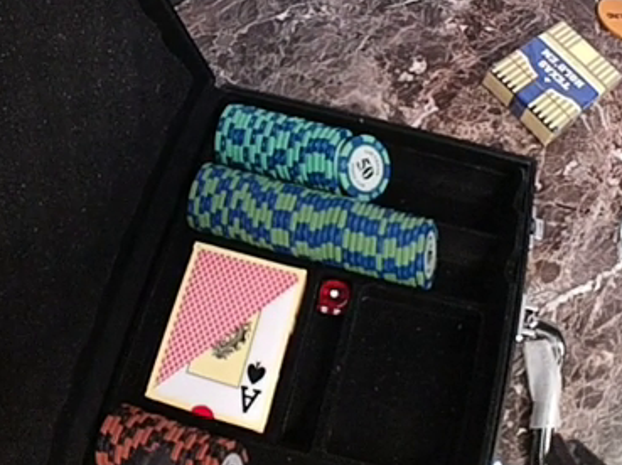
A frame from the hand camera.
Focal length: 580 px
what depth is the surface at (68, 140) at
Roughly is fine.

Around 258 millimetres

what depth is the surface at (127, 144) at
Roughly is fine.

Around 299 millimetres

what depth is the surface at (359, 245) at
Roughly is fine.

Around 306 millimetres

